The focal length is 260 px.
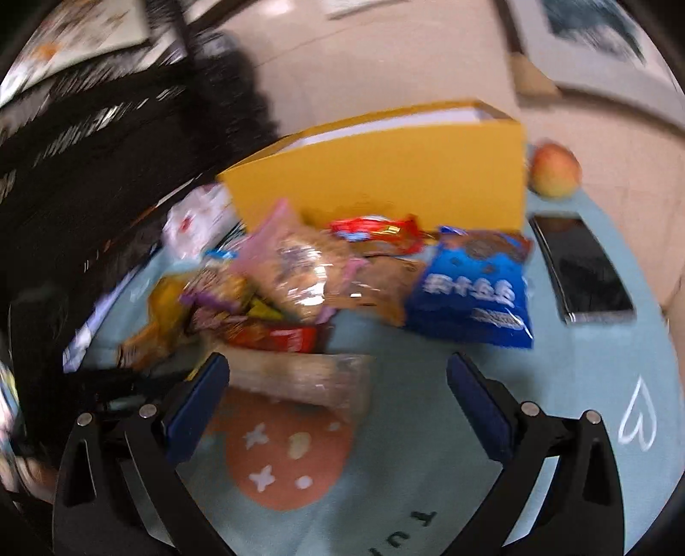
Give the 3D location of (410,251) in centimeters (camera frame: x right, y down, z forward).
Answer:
(6.6, -2.7, 23.9)

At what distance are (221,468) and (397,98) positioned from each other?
0.64 metres

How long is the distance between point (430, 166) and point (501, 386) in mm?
179

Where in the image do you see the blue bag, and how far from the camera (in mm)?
(471, 295), 153 mm

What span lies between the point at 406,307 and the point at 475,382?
3.67 inches

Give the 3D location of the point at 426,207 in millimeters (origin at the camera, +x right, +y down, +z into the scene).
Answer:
(78, -65, 222)

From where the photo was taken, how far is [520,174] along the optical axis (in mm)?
166

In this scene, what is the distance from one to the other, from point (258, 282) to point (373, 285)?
9.2 centimetres

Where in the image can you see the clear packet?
[300, 377]

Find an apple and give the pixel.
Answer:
(555, 169)

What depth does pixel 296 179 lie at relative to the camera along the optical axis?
24.9cm

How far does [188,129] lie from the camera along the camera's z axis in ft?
1.53

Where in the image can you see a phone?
[582, 270]

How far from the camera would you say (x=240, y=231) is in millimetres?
426

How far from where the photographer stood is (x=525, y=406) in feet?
0.20

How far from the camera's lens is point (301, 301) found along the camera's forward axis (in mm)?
199

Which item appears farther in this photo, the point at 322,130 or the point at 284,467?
the point at 322,130

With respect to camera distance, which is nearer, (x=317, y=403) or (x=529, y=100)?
(x=317, y=403)

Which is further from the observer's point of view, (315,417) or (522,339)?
(315,417)

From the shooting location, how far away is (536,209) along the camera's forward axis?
0.24 meters

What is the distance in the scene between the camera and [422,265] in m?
0.21
